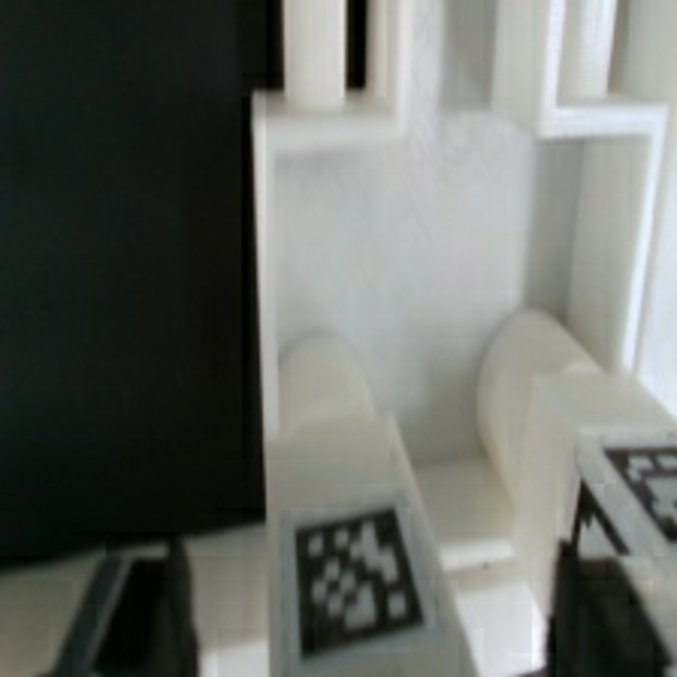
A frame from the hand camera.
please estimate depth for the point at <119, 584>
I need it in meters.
That's 0.074 m.
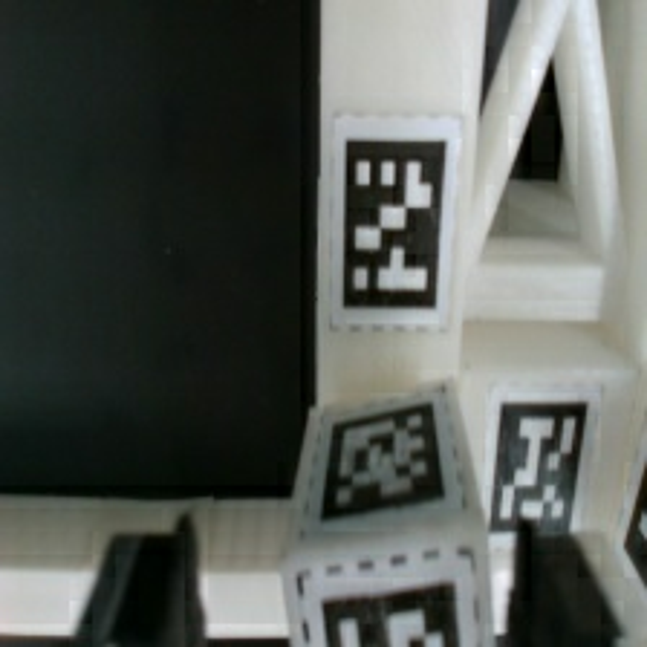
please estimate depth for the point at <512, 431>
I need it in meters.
That's 0.103 m.
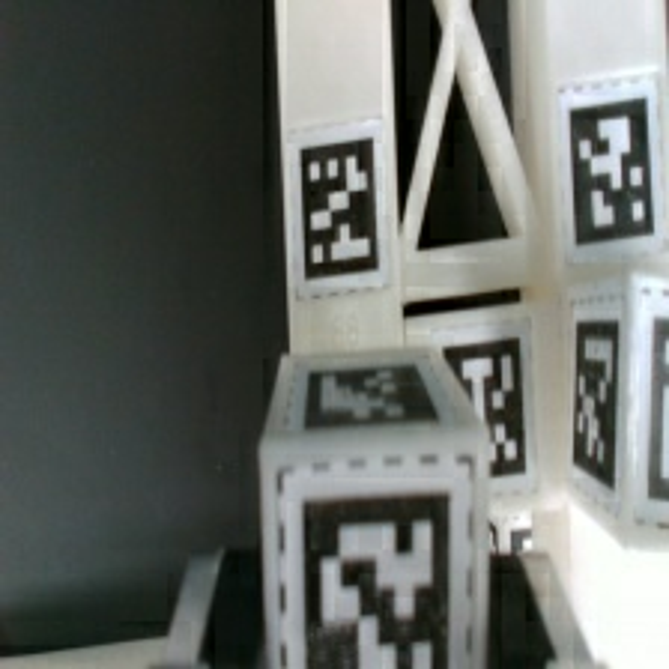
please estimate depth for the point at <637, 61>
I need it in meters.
That's 0.125 m.
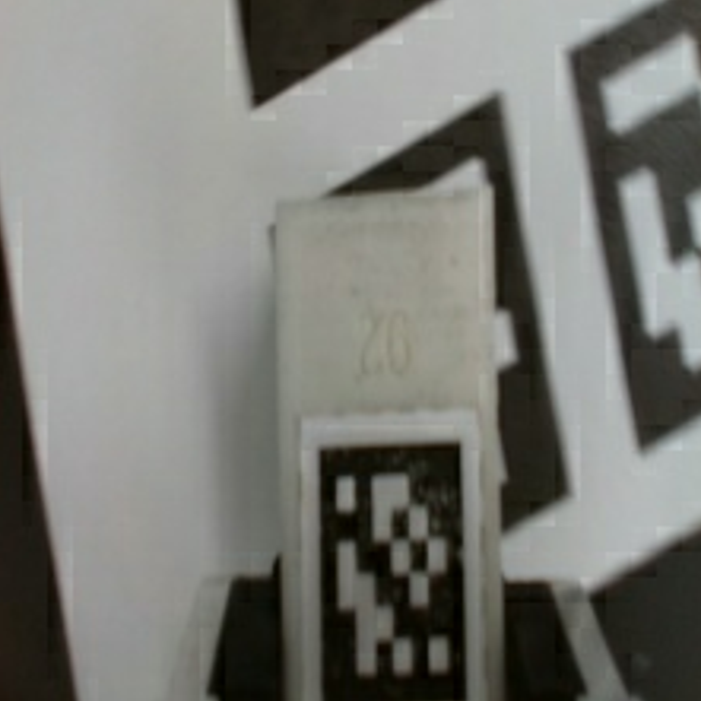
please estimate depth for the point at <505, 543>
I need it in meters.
That's 0.099 m.
